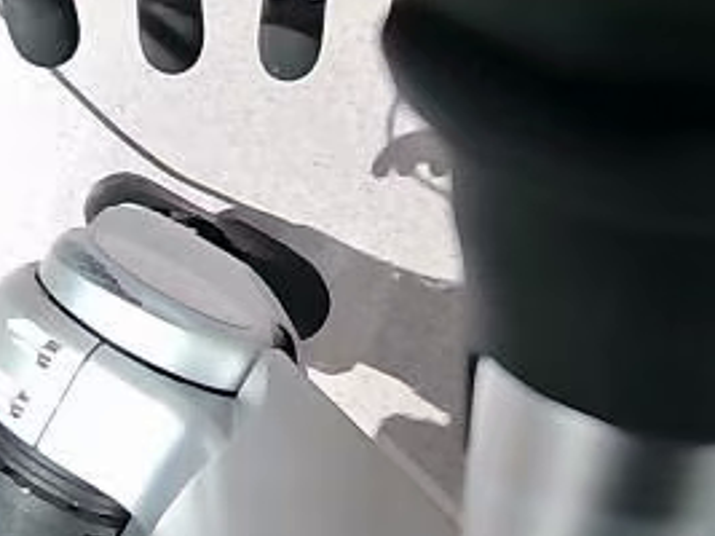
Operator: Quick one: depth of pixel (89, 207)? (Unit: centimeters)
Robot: about 60.5 centimetres
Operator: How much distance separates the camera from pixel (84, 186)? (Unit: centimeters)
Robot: about 60.3 centimetres
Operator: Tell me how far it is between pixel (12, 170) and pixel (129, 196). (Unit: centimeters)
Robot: about 9.0 centimetres
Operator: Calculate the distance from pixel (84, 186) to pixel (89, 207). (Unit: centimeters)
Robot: about 1.7 centimetres
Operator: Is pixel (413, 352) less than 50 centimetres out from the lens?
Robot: no
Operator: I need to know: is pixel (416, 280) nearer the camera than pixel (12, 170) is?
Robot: no
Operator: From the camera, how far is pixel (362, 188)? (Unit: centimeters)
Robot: about 67.1 centimetres
